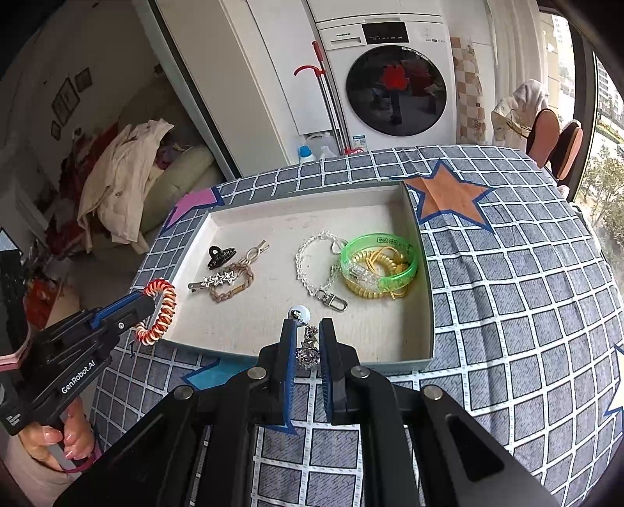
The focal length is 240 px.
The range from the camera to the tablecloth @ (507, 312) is 16.1 centimeters.
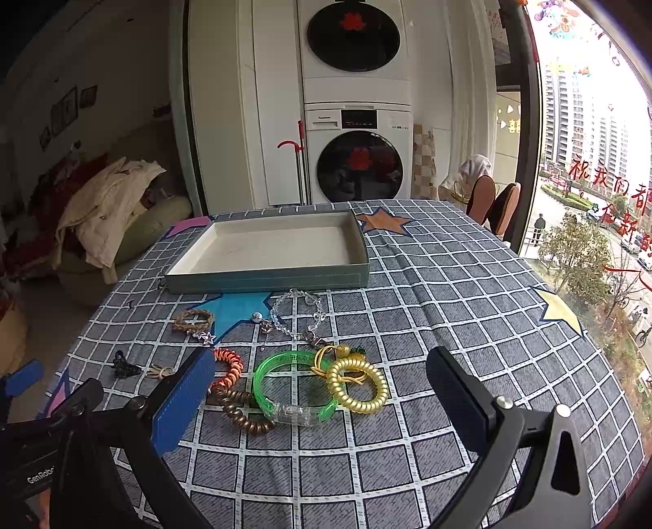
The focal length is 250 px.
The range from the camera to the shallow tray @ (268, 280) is 31.5 centimeters.
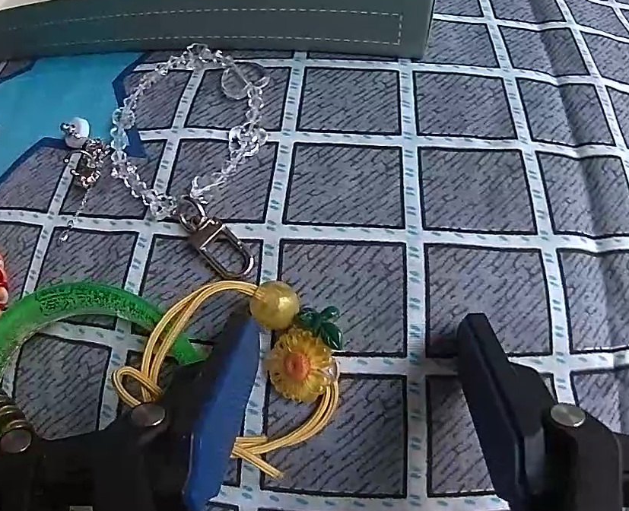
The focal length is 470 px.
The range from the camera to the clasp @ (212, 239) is 14.3 centimeters.
